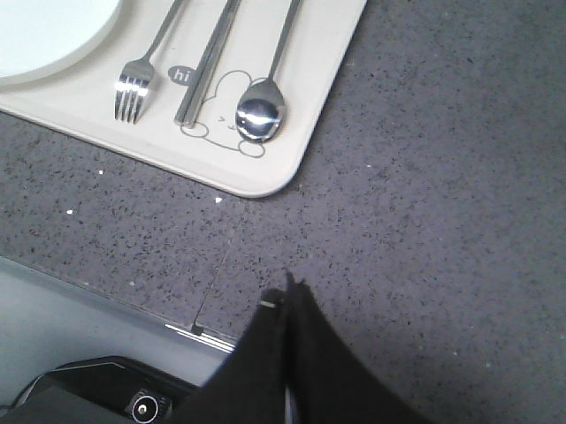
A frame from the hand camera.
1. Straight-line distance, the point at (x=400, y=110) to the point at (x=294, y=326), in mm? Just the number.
284
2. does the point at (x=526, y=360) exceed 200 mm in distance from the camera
Yes
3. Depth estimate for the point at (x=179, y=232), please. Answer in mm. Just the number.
301
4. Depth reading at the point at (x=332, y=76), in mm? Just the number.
339
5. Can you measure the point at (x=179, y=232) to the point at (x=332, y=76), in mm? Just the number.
166
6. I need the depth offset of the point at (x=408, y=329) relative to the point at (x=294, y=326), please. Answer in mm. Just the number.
186
